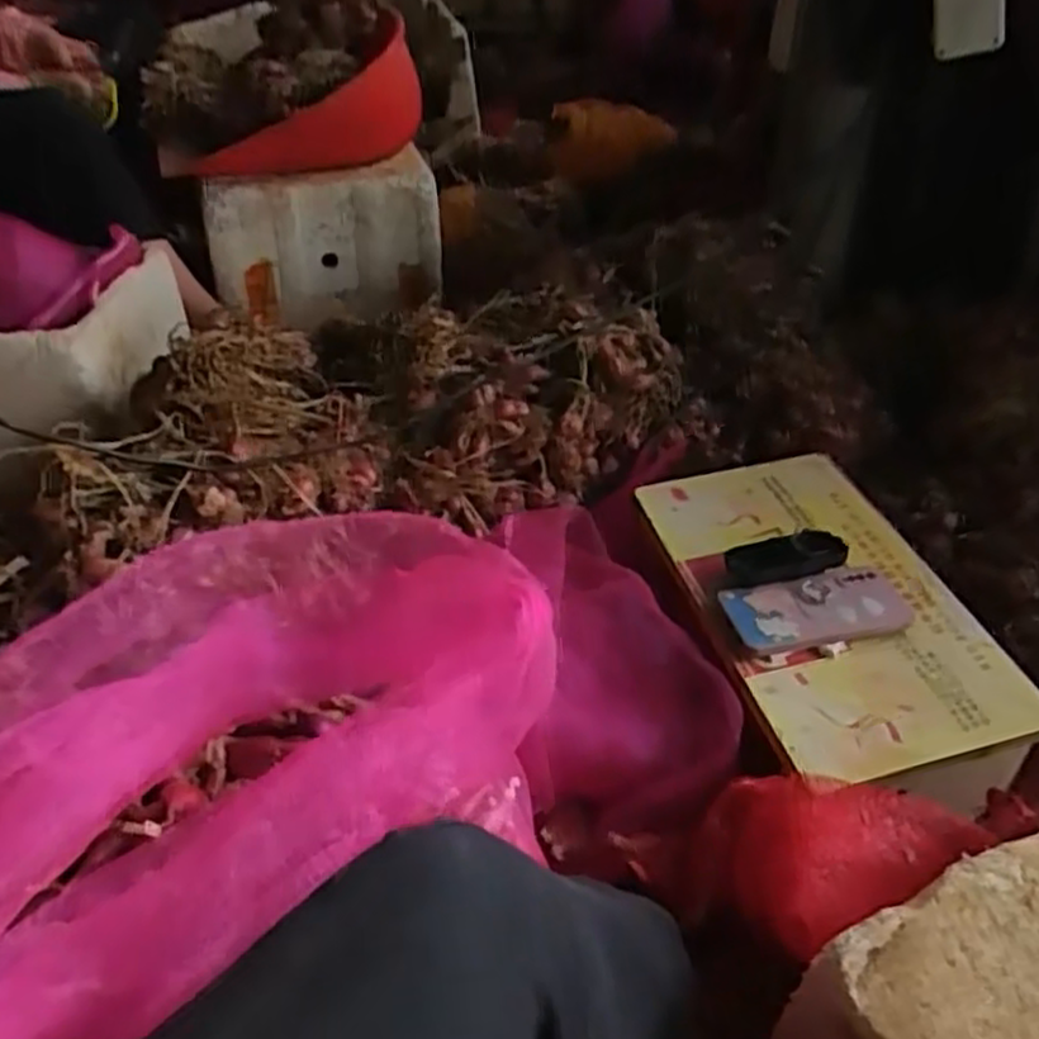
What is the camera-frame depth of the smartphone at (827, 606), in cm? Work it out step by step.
Edge pixels: (732, 625), (900, 595)
Real size across the view ~ 15.6 cm
Size in pixels = sqrt((900 - 732)**2 + (625 - 595)**2) = 171 px
Focal length ~ 920 px
Depth = focal length * real size / size in pixels = 920 * 15.6 / 171 = 83.9 cm
